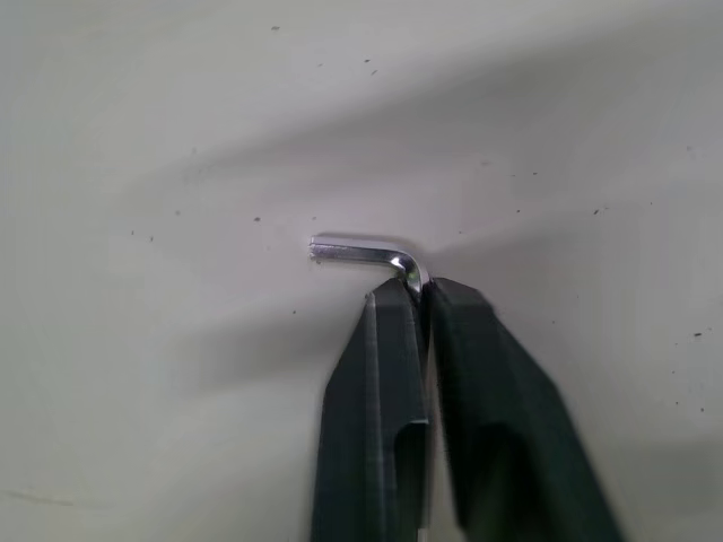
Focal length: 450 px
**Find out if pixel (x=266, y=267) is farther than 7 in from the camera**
no

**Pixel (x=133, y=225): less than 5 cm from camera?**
no

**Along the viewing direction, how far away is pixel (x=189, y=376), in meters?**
0.106 m

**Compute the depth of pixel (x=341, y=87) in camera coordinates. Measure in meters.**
0.106 m

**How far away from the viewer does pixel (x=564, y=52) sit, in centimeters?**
10.4 cm

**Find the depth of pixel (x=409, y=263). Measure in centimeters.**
10.3 cm

